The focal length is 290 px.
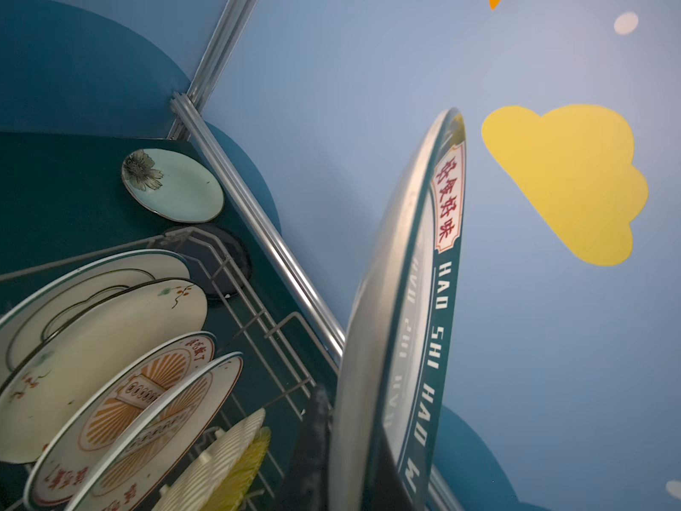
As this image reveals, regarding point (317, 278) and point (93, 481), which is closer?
point (93, 481)

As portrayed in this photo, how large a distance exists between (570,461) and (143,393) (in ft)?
2.11

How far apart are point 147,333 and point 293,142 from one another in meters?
0.43

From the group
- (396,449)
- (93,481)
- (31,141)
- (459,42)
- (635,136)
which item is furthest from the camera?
(31,141)

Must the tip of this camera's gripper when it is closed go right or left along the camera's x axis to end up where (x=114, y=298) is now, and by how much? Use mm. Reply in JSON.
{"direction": "left", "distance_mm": 199}

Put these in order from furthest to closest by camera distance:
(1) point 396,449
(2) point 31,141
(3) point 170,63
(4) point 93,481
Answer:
(3) point 170,63, (2) point 31,141, (4) point 93,481, (1) point 396,449

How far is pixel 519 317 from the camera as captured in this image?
0.48 m

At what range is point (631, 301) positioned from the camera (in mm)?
415

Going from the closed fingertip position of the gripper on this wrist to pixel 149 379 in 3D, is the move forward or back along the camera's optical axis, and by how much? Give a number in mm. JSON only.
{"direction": "forward", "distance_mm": 183}

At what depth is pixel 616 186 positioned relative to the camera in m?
0.38

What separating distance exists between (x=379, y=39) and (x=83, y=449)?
60.6 centimetres

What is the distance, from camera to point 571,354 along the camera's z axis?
0.47 meters

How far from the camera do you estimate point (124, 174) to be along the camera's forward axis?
509 mm

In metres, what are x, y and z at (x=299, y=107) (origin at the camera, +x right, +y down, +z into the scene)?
(-0.085, -0.282, 0.560)

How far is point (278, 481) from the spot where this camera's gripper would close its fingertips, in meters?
0.46

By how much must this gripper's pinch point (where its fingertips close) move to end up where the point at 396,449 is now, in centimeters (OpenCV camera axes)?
(2.8, 3.4, 3.2)

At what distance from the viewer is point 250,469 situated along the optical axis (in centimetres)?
27.7

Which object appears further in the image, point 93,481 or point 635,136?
point 635,136

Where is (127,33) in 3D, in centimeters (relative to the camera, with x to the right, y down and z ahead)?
(-38.0, -36.9, 46.5)

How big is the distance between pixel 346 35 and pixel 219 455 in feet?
1.93

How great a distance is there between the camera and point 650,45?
1.096ft

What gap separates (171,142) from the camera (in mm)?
658

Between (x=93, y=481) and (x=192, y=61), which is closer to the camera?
(x=93, y=481)

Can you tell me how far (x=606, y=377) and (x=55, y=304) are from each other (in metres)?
0.67

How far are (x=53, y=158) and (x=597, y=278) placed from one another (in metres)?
0.88

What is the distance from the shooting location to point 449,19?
0.41 meters

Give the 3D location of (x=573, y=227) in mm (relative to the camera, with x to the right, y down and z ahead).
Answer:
(329, -38, 418)
